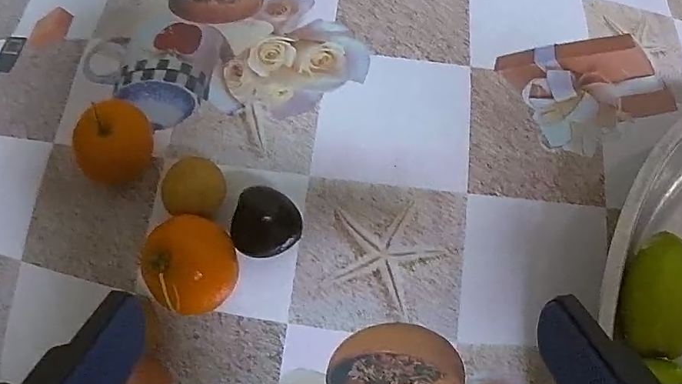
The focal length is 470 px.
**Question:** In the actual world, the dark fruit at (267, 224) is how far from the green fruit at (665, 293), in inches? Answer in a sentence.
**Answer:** The direct distance between the dark fruit at (267, 224) and the green fruit at (665, 293) works out to 6.1 inches.

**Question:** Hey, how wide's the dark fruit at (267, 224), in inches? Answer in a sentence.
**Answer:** The dark fruit at (267, 224) is roughly 1.0 inches across.

